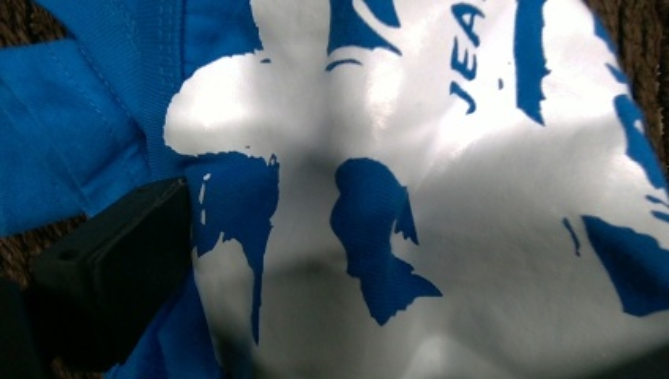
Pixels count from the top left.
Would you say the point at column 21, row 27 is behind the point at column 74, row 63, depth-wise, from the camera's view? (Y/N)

Y

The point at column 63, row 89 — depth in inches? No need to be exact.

3

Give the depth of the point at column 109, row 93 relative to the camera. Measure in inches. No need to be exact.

3

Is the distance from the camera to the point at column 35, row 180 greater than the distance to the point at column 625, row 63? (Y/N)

N

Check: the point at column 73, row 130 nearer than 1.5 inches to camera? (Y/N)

N

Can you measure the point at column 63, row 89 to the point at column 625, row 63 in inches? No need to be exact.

7

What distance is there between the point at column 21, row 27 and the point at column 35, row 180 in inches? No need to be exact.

2

